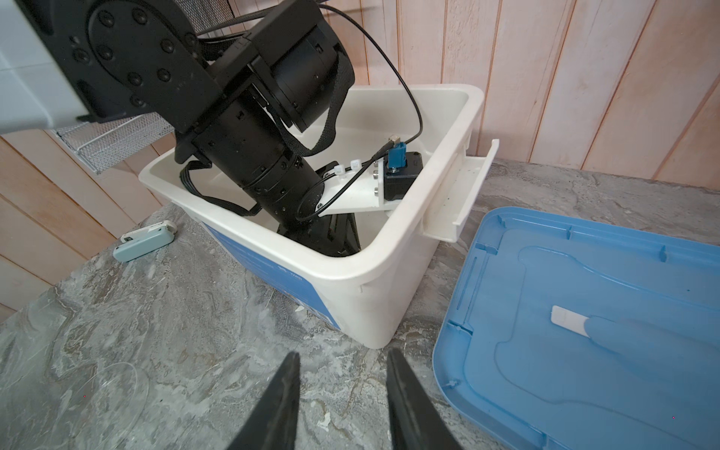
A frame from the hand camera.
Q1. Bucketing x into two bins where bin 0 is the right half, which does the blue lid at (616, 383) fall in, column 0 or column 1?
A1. Column 0

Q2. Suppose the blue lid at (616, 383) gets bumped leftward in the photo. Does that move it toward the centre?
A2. Yes

